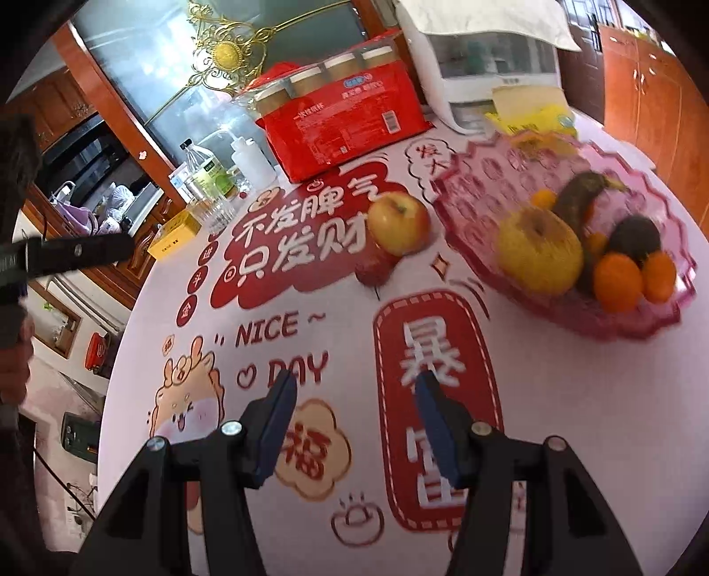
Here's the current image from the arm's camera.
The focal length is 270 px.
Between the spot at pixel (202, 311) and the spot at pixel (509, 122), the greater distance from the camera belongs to the spot at pixel (202, 311).
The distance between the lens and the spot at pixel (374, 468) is 0.186 m.
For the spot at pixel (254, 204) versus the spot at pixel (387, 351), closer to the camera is the spot at pixel (387, 351).
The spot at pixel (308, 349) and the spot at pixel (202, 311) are 0.225 m apart.
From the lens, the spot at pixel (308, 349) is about 0.270 m away.
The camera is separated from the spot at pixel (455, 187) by 0.230 m.
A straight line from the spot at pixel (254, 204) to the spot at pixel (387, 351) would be 0.437 m long.
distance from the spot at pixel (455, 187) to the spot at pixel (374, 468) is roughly 0.259 m
